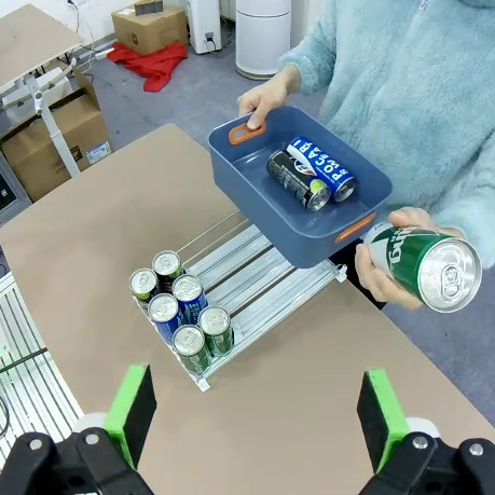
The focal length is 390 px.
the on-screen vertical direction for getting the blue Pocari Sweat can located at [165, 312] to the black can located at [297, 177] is up
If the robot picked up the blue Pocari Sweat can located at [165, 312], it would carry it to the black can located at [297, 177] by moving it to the right in the frame.
